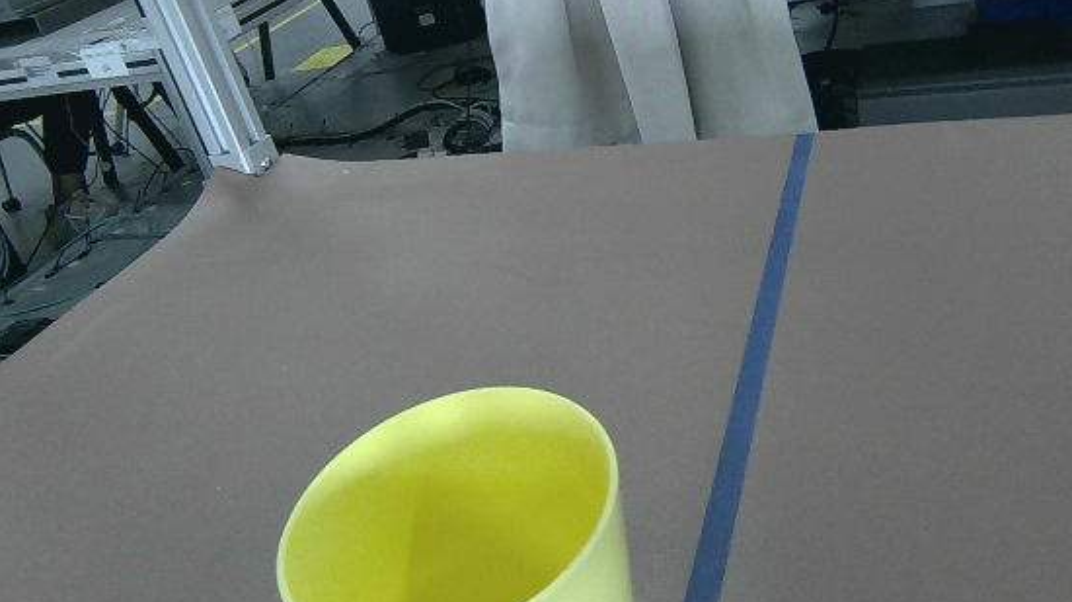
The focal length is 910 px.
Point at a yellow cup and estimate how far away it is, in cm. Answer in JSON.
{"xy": [457, 546], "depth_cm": 24.2}
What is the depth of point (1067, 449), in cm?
29.2
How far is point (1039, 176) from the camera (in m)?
0.44
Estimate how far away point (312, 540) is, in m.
0.21
